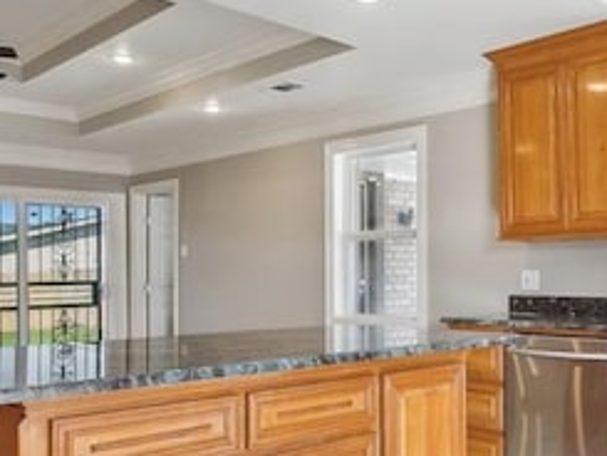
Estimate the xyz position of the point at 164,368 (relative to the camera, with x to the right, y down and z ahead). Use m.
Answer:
(-0.33, 0.35, 1.92)

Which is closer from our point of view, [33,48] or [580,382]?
[580,382]

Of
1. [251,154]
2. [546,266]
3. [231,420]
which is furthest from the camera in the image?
[251,154]

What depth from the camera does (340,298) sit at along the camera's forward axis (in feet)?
18.4

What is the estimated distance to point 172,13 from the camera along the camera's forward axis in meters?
4.24

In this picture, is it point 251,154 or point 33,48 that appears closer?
point 33,48

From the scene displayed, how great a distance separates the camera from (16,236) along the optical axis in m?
7.64

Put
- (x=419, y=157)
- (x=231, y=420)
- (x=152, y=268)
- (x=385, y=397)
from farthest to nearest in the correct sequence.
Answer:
(x=152, y=268), (x=419, y=157), (x=385, y=397), (x=231, y=420)

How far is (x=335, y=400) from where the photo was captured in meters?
2.32

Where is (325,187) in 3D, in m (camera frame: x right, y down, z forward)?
(0.20, -0.30, 5.70)

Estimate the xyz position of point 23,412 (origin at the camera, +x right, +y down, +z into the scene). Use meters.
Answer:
(-0.60, 0.41, 1.76)

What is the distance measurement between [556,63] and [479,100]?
80 cm

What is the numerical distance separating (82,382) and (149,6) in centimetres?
292

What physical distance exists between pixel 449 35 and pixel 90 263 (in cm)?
527

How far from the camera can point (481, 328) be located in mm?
3819

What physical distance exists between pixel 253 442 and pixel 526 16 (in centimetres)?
243

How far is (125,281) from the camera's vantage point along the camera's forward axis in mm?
8016

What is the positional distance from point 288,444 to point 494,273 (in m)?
2.53

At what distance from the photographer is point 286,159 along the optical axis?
6.14m

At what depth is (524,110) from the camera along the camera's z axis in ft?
12.8

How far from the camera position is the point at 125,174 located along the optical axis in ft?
26.7

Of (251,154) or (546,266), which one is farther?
(251,154)

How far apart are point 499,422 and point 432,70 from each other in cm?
212
